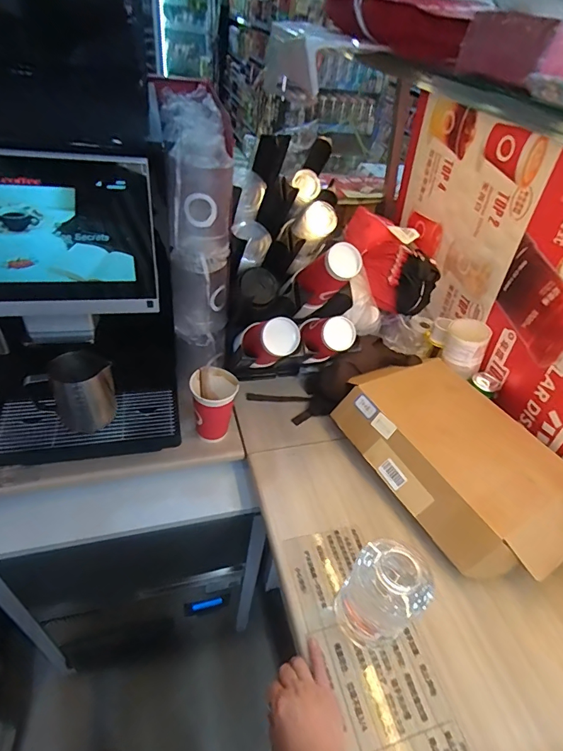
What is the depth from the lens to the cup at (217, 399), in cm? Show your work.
Opposite edges: (214, 366), (214, 442)
True size parallel to the image plane ≈ 14.2 cm
Size in the image = 442 − 366 = 76 px
Focal length ≈ 420 px
Depth = focal length × true size / size in the image = 420 × 14.2 / 76 = 78.5 cm
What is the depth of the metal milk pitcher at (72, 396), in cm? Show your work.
Opposite edges: (24, 385), (114, 385)
True size parallel to the image plane ≈ 14.9 cm
Size in the image = 114 − 24 = 90 px
Depth = focal length × true size / size in the image = 420 × 14.9 / 90 = 69.5 cm
